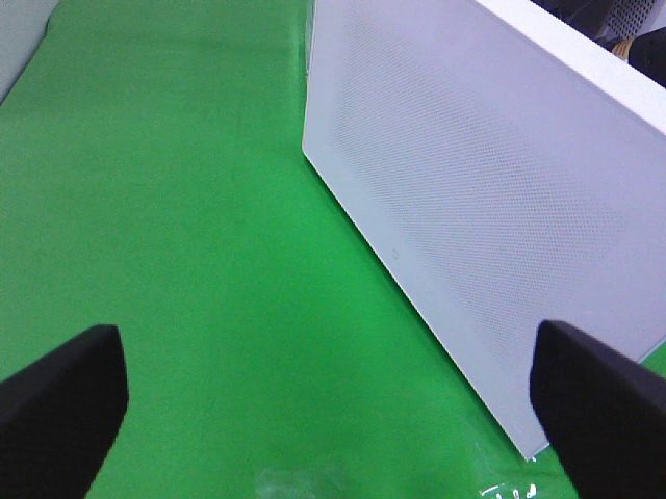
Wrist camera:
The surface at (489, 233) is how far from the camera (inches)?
11.4 in

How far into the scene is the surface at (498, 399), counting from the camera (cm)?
34.0 cm

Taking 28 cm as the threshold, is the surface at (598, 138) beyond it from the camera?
no

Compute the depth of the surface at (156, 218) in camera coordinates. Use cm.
47.1 cm

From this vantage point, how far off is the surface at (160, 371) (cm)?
37.3 cm

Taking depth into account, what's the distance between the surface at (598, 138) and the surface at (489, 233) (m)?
0.092 m

